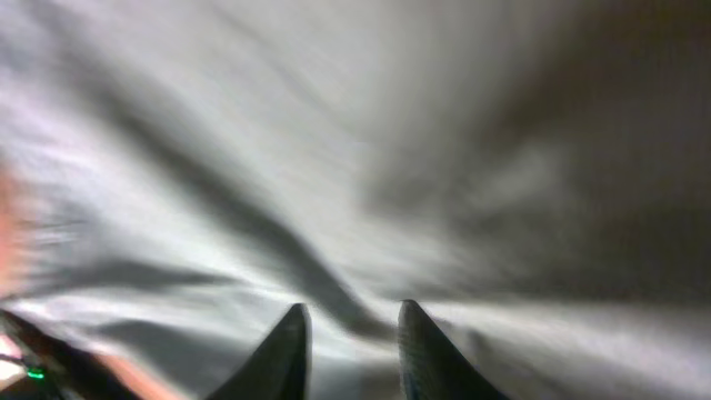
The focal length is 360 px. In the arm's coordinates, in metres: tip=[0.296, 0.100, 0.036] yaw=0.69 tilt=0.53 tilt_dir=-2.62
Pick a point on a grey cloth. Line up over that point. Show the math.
Grey cloth: pixel (344, 156)
Going straight down, the gripper lands at: (422, 250)
Error right in the picture ≈ -0.034 m
Error up in the picture ≈ 0.033 m
Picture right, in the arm's axes = (cos(yaw), sin(yaw)) = (cos(0.69), sin(0.69)) = (0.771, 0.637)
Picture up, in the arm's axes = (-sin(yaw), cos(yaw)) = (-0.637, 0.771)
Move = error right × picture right + error up × picture up = -0.034 × (0.771, 0.637) + 0.033 × (-0.637, 0.771) = (-0.047, 0.004) m
New position = tip + move = (0.296, 0.100) + (-0.047, 0.004) = (0.249, 0.104) m
Distance to move = √((-0.047)² + 0.004²) = 0.047 m
Lined up already (within 0.02 m)? 0.047 ≥ 0.02, so no
